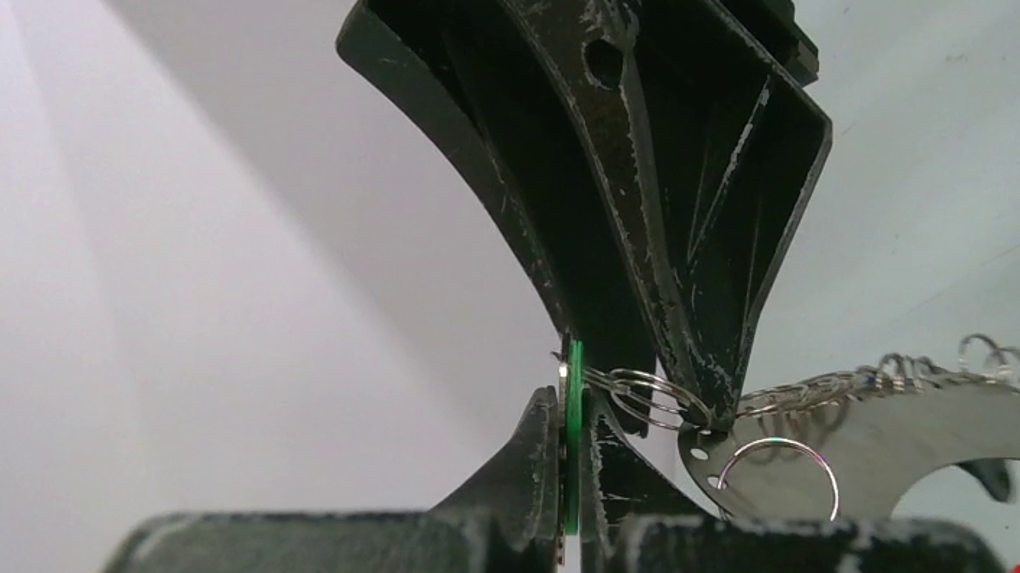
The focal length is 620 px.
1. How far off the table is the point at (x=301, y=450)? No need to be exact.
411 millimetres
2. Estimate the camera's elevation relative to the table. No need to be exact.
367 millimetres
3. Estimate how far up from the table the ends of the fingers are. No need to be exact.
319 millimetres
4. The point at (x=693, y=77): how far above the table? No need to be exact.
311 millimetres
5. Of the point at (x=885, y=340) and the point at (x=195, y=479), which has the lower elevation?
The point at (x=885, y=340)
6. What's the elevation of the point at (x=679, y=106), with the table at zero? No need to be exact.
313 millimetres
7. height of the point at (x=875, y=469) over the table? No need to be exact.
248 millimetres
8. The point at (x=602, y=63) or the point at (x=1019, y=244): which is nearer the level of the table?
The point at (x=1019, y=244)
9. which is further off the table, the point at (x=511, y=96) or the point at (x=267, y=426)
The point at (x=267, y=426)
